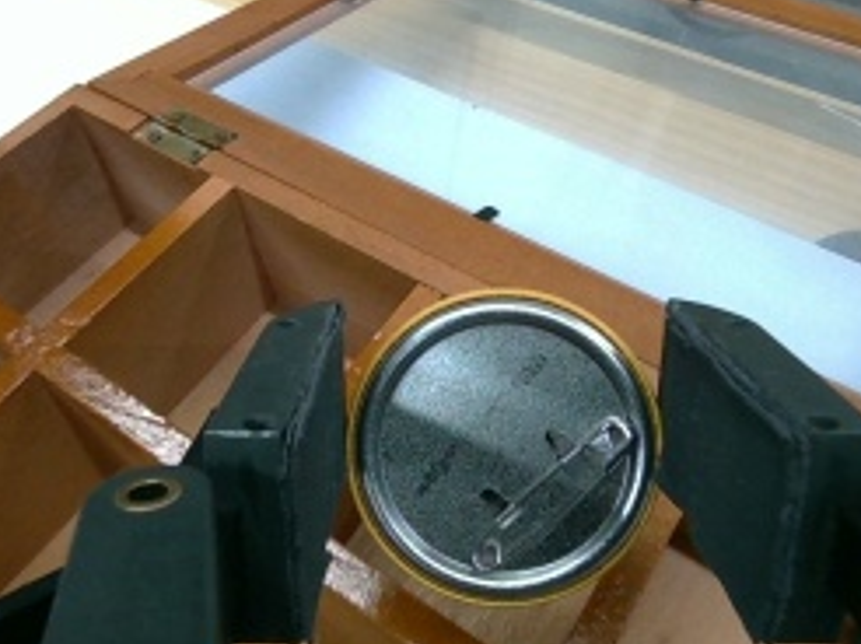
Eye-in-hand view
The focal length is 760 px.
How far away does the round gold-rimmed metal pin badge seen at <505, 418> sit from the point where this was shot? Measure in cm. 9.5 cm
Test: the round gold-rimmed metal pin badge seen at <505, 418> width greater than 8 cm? nope
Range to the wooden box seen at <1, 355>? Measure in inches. 6.8 in
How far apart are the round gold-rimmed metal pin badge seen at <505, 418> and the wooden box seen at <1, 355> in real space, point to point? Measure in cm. 13.3 cm
